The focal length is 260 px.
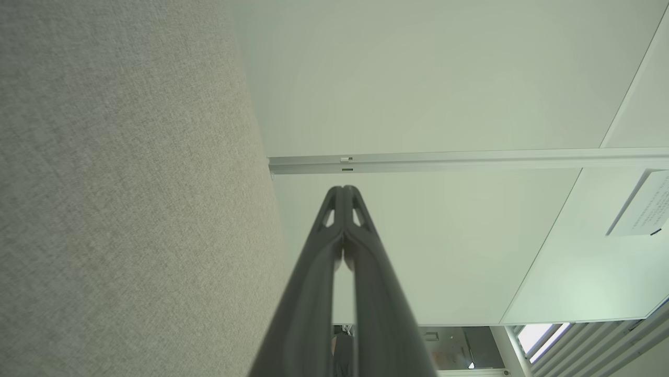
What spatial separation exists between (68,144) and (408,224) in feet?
2.860

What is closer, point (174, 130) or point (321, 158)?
point (174, 130)

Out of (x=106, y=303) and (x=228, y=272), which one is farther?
(x=228, y=272)

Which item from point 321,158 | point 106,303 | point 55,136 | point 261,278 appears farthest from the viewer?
point 321,158

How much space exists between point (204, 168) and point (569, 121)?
0.819 metres

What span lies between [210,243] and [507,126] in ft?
2.361

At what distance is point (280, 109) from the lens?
2.309 feet

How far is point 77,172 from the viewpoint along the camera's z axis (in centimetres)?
12.8

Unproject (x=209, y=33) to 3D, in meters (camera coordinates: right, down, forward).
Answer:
(-0.128, -0.148, 0.253)

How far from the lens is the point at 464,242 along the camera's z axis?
2.968ft

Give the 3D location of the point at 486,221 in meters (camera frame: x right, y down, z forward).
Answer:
(0.509, 0.145, 0.847)

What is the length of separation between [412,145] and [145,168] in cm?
64.2

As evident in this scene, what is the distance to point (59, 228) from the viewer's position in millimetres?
119

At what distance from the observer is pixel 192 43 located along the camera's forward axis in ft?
0.739

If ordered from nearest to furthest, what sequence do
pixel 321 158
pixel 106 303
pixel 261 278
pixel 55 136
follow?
pixel 55 136, pixel 106 303, pixel 261 278, pixel 321 158

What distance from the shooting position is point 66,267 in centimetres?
12.2

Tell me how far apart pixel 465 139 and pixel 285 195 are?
0.589 meters

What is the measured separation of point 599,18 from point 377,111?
0.524m

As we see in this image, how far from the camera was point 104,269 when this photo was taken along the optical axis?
5.58 inches

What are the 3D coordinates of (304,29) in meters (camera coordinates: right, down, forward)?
(-0.071, -0.353, 0.594)

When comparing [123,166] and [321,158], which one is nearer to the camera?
[123,166]

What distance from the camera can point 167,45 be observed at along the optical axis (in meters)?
0.195

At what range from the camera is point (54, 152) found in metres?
0.117
